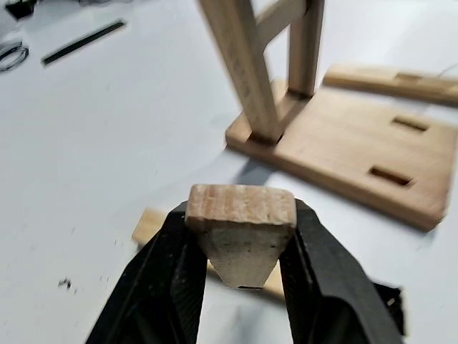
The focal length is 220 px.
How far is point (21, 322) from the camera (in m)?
0.185
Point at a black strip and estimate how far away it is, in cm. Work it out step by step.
Position in the image: (118, 24)
Edge pixels: (42, 62), (123, 21)
Size in the image = sqrt((123 - 42)**2 + (62 - 21)**2) = 91 px
True size ~ 20.7 cm
Distance from the camera = focal length * true size / size in the image = 220 * 20.7 / 91 = 50.0 cm
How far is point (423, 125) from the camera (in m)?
0.239
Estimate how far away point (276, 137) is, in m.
0.236
